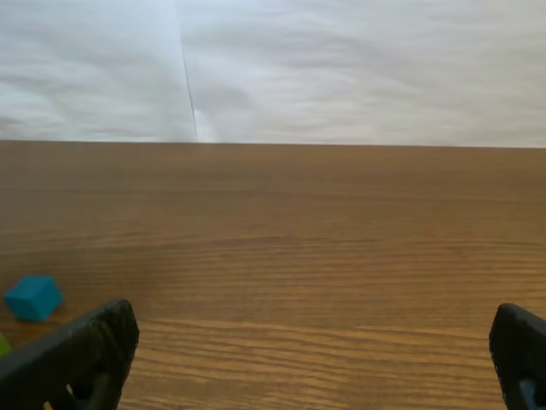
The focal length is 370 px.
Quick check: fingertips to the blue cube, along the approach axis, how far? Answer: 161 millimeters.
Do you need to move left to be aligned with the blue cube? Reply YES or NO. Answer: YES.
